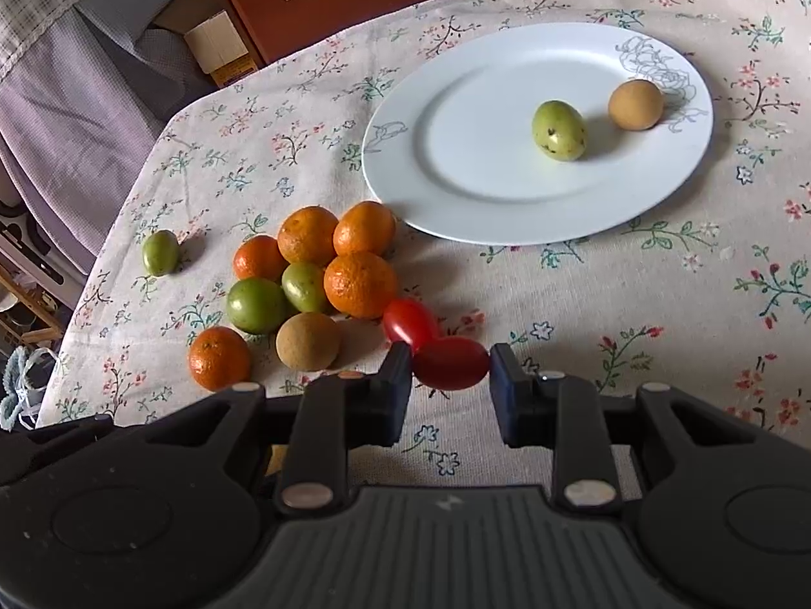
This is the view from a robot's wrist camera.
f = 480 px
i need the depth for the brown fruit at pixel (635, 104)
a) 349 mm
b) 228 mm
b)
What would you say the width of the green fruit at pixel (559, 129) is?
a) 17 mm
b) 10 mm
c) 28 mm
c)
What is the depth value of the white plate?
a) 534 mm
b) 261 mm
b)
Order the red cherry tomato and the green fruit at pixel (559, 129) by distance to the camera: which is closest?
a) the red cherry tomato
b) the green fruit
a)
